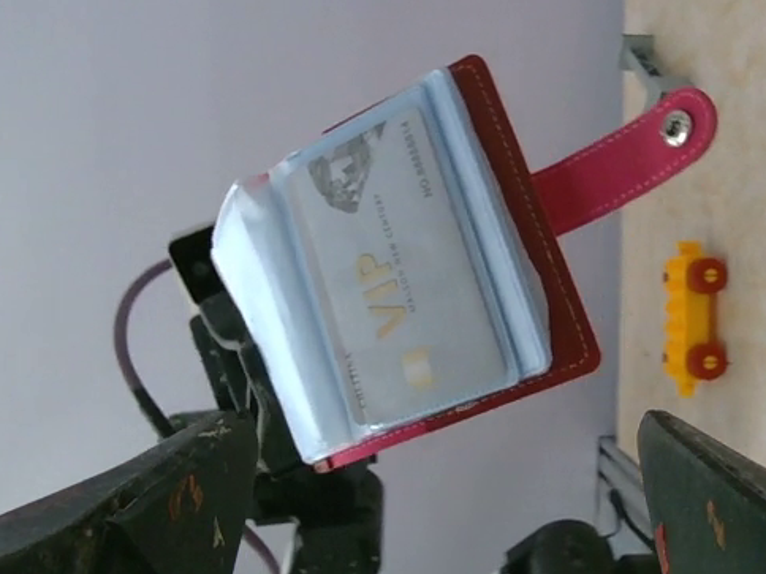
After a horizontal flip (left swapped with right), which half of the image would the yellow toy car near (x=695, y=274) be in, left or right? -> Left.
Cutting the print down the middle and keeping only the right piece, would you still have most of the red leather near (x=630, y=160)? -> Yes.
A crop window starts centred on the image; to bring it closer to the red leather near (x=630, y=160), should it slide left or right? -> Right.
